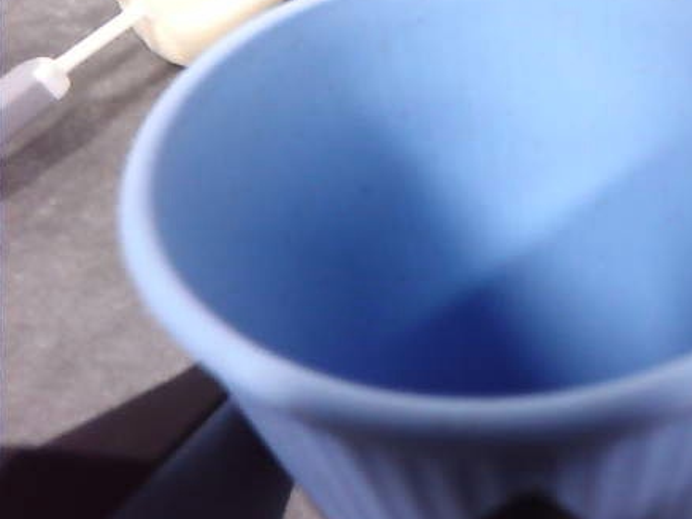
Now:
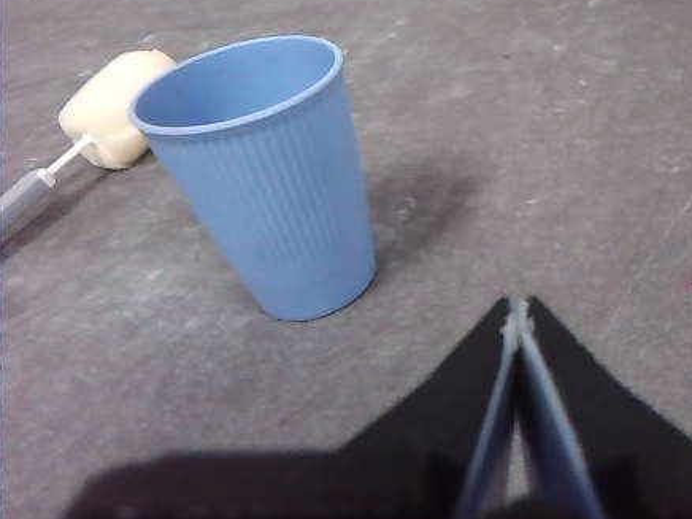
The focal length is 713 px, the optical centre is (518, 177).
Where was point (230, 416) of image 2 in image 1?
out of view
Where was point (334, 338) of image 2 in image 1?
out of view
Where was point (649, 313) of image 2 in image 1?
out of view
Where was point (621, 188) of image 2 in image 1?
out of view
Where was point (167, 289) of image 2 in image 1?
hidden
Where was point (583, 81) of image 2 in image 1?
out of view
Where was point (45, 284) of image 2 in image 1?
[5, 321]
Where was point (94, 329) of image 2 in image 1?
hidden
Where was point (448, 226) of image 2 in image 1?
out of view
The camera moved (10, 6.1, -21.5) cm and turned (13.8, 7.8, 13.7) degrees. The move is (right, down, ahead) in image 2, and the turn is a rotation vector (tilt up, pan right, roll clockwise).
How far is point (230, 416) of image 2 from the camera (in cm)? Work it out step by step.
Same point in image 1: out of view, so can't triangulate
Depth ≈ 28.1 cm
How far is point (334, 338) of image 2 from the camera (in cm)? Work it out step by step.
Same point in image 1: out of view, so can't triangulate
Depth ≈ 30.7 cm
